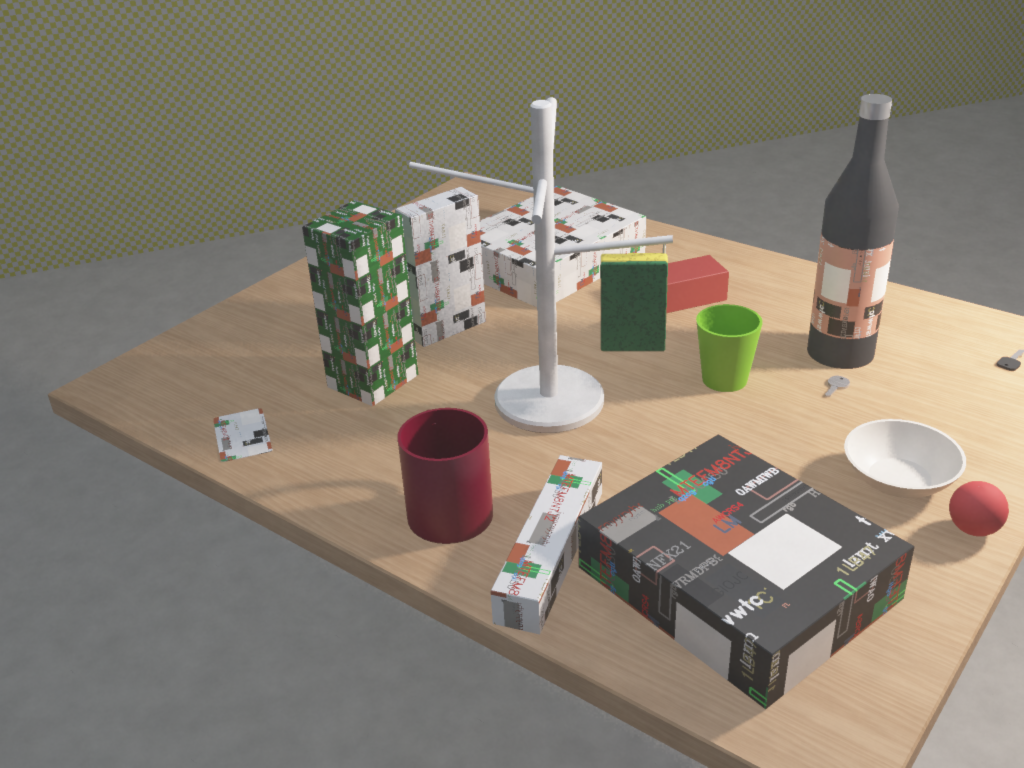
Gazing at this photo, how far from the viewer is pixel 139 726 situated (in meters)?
1.91

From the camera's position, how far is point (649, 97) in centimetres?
379.6

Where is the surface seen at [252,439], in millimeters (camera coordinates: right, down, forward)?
(-279, 60, 1186)

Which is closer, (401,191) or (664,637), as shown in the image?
(664,637)

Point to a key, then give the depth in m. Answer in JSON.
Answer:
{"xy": [1010, 361], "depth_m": 1.247}

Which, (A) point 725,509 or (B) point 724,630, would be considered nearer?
(B) point 724,630

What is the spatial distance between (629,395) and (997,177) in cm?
296.0

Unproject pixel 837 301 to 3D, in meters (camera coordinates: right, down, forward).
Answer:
(0.357, -0.091, 1.214)

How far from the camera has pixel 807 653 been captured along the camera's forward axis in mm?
864

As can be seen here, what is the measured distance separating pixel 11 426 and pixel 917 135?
3.17 meters

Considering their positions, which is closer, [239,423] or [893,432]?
[893,432]

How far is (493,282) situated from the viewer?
4.738 ft

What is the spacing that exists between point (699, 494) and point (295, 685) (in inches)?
47.82

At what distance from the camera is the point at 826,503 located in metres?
0.97

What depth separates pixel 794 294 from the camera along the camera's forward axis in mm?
1404

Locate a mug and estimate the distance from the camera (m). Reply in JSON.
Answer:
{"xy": [448, 484], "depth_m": 0.996}

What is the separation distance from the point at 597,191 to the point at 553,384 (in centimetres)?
262.4

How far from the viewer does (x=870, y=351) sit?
4.107 ft

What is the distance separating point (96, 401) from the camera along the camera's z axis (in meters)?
1.26
